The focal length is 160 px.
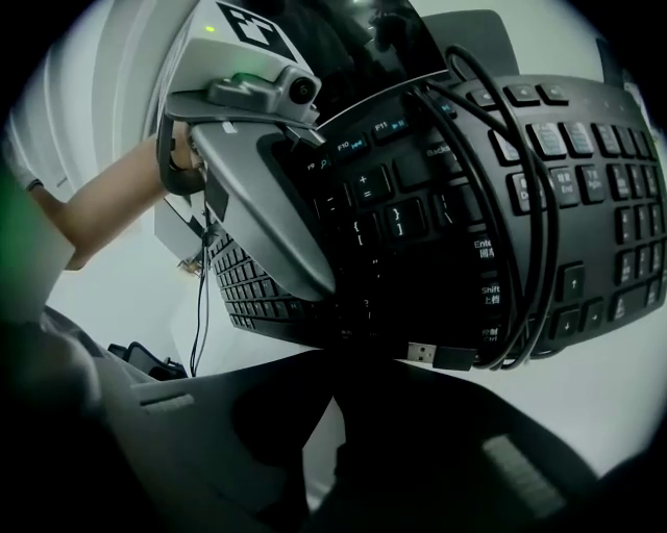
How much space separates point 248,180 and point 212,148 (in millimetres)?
26

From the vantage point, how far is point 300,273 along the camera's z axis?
0.069m

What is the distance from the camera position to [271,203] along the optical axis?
2.52 inches

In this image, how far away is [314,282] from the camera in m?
0.070

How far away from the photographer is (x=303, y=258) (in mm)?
68

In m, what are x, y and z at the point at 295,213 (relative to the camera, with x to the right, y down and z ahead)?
(-0.018, -0.026, 0.071)

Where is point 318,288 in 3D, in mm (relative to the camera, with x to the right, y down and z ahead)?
(-7, 9, 72)

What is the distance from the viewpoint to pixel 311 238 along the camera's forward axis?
7.4 cm

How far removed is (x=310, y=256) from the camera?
2.76 inches

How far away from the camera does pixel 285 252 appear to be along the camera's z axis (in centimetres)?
6.5

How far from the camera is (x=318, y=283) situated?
0.232 ft

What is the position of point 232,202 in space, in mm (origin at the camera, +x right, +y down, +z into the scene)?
(-42, -28, 57)

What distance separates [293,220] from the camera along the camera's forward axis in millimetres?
70
